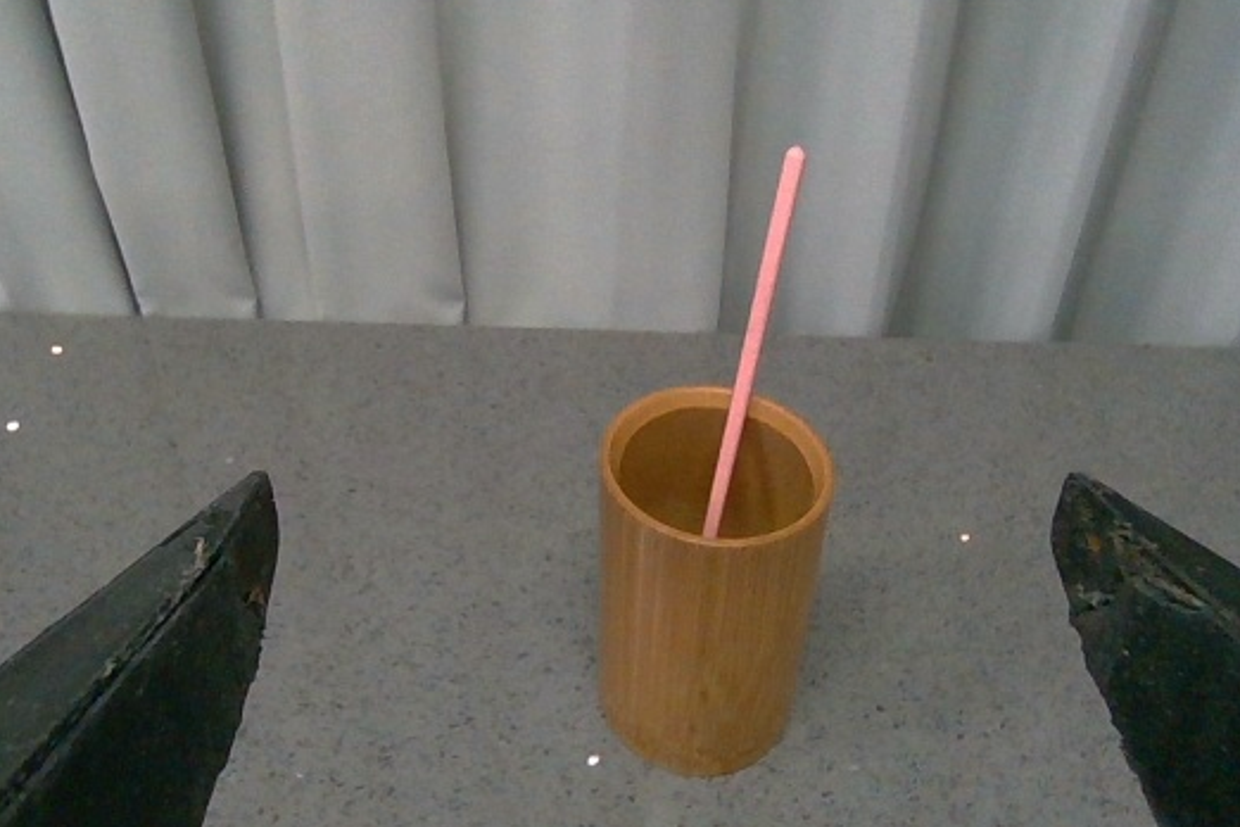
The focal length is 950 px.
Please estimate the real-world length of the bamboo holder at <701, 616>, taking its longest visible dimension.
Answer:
14.8 cm.
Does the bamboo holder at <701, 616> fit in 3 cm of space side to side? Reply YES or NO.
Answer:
NO.
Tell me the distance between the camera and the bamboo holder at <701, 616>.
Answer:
31.7 cm.
